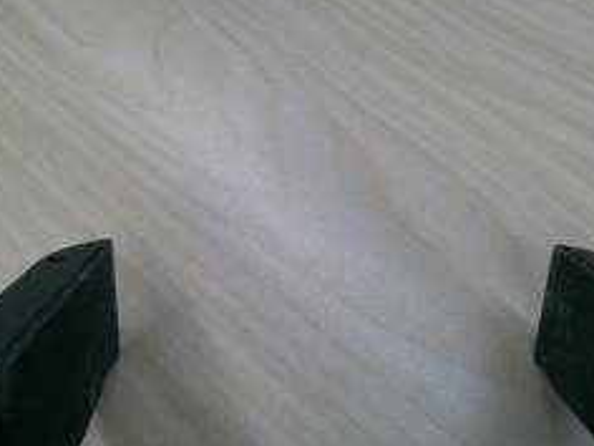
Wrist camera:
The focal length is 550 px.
### I'm trying to figure out if the spot at (429,399) or the spot at (348,142) is closer to the camera. Which?
spot at (429,399)

### What distance is the spot at (527,54) from the camera at in millimeters?
146

### Depth estimate for the spot at (215,142), please. I need it in millimeters.
128

### Give me the depth of the spot at (368,348). I need it in millimeters.
105

### Estimate depth: the spot at (492,97). I need it in millimeters.
138

### How far is the spot at (96,76) from me, looking through this camera in millimeters?
136

### The spot at (368,348) to the spot at (96,76), how far in millimeters?
94

